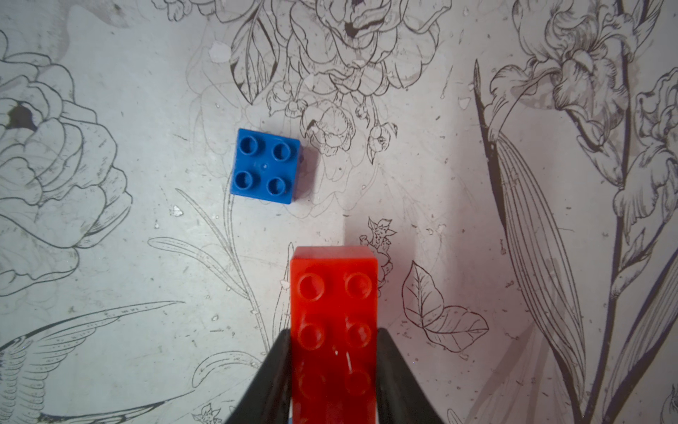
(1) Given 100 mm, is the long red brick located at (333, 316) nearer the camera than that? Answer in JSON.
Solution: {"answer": true}
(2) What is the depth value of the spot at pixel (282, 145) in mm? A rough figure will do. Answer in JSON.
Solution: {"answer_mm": 120}
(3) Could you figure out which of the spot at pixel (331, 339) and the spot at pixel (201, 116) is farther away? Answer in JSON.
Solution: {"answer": "spot at pixel (201, 116)"}
